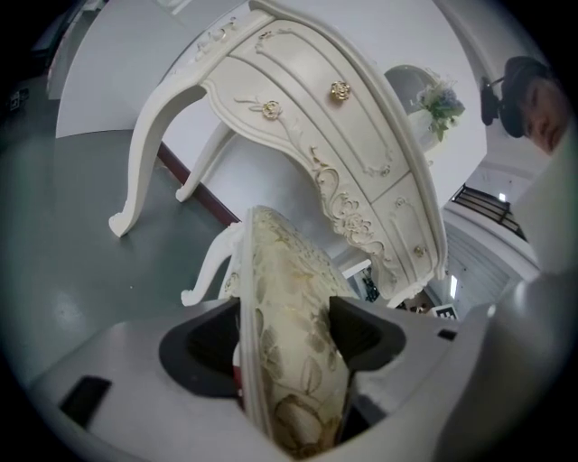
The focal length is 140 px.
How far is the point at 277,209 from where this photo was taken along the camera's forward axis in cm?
71.9

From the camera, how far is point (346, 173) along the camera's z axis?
0.725 ft

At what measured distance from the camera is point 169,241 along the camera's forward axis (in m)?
0.484

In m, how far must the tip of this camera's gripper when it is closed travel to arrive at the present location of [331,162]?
0.205

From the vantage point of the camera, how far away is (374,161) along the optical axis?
20.9 cm

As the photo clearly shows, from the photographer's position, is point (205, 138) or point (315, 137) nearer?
point (315, 137)

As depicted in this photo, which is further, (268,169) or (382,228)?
(268,169)

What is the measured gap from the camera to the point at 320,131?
18.5 centimetres

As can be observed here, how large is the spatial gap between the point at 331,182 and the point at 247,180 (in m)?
0.547

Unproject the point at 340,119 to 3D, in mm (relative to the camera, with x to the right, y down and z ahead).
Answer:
(85, -176, 174)

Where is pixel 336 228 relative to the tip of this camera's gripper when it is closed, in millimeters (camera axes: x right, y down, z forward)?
(94, -56, 167)

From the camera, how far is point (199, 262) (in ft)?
1.775

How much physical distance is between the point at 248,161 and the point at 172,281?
0.627 meters

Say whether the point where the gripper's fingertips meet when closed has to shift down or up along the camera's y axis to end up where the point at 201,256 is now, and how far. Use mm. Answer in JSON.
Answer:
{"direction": "down", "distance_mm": 72}

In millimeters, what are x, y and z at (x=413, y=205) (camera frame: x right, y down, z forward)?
(282, -55, 240)

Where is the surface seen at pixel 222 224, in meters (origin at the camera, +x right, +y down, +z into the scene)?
(-0.395, -0.034, 0.780)

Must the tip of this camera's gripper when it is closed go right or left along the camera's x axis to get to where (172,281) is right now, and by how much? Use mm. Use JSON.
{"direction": "left", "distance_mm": 449}

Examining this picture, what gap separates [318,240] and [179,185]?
2.987 feet

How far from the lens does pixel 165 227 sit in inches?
19.61

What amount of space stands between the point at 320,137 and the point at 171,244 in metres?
0.663

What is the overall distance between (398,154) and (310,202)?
49.7cm

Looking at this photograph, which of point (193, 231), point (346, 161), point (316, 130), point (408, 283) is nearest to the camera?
point (316, 130)

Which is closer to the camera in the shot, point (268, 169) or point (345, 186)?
point (345, 186)

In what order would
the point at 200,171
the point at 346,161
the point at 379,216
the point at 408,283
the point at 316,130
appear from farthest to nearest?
the point at 200,171
the point at 408,283
the point at 379,216
the point at 346,161
the point at 316,130

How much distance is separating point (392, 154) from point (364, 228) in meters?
0.158

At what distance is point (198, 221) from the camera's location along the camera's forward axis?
65.8 cm

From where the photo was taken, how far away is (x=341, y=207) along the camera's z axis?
247 millimetres
